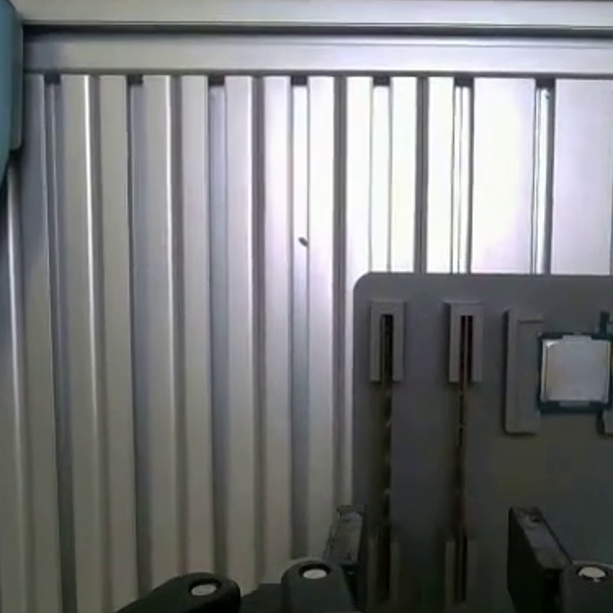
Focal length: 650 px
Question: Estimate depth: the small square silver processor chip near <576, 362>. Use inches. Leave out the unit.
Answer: 11.9

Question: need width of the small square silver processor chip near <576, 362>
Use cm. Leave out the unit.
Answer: 3.2

